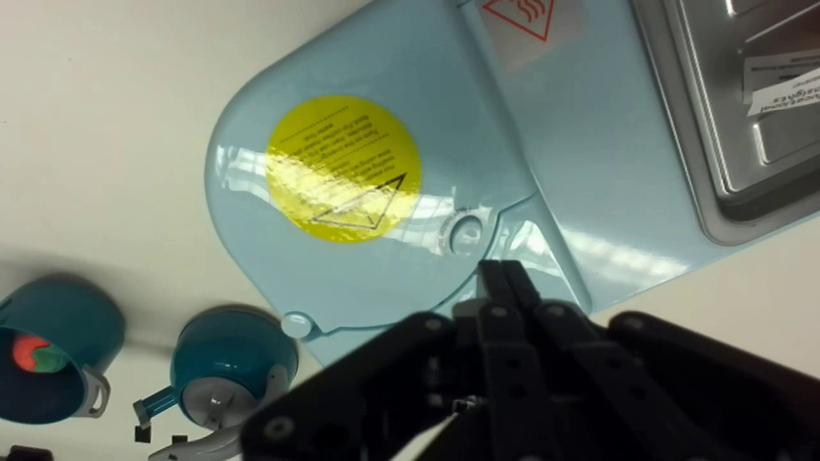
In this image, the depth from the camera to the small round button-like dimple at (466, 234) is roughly 209 mm.
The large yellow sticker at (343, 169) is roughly 64 mm across.
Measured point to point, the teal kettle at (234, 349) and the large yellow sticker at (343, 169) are 315 mm apart.
